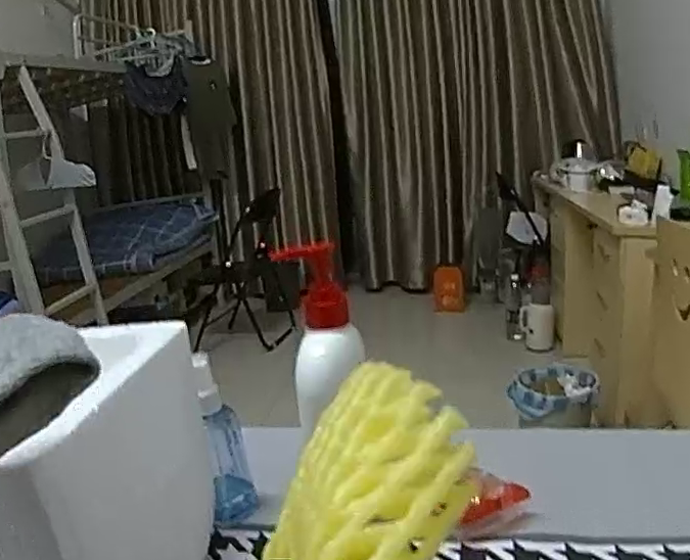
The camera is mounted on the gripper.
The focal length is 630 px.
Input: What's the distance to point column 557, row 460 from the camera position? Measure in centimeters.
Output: Somewhere near 47.4 cm.
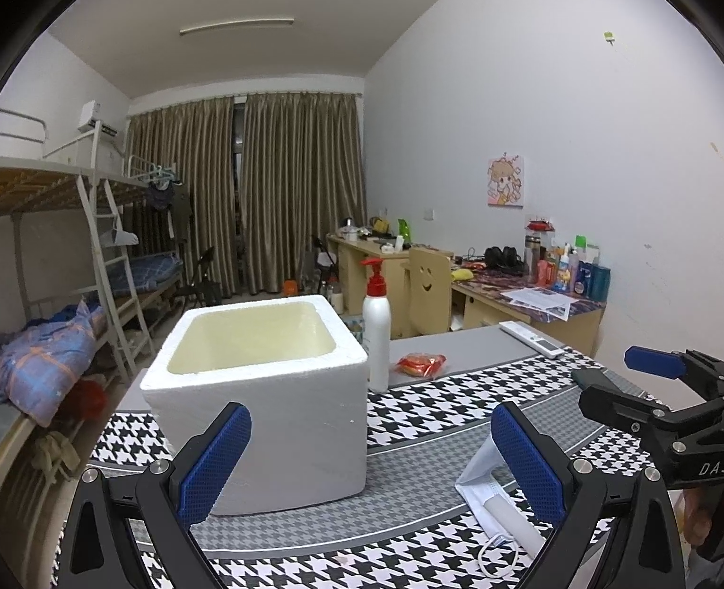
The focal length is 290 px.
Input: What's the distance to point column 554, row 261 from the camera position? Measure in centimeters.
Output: Somewhere near 110.6 cm.
